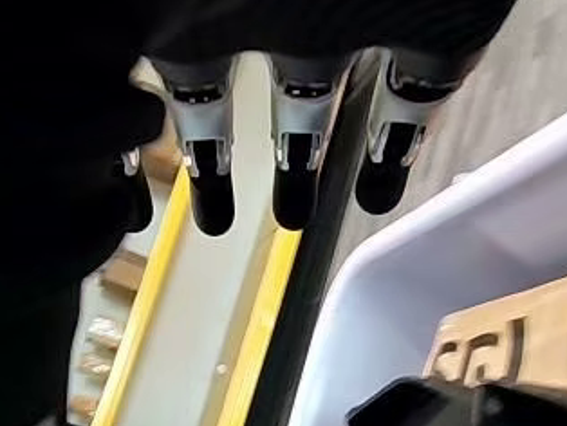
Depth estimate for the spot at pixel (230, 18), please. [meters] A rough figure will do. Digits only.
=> 0.08
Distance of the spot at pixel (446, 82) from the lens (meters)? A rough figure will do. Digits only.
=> 0.13
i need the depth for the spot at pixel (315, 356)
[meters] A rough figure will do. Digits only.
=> 0.34
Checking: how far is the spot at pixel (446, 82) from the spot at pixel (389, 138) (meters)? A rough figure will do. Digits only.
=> 0.03
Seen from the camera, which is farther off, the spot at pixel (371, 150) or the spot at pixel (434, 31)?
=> spot at pixel (371, 150)
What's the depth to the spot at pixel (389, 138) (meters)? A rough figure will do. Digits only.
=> 0.15
